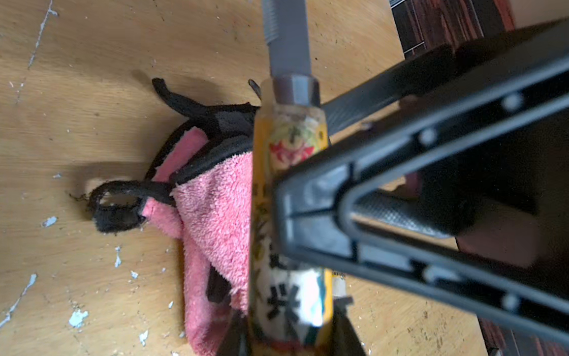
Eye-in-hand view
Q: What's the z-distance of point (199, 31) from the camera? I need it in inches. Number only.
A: 12.3
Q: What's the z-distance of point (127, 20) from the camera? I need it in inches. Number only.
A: 10.2
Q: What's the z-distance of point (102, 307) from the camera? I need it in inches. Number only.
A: 8.2
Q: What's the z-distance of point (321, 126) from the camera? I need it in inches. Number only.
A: 3.2
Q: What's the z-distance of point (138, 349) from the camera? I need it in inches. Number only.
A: 8.7
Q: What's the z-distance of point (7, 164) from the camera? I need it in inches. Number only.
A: 7.4
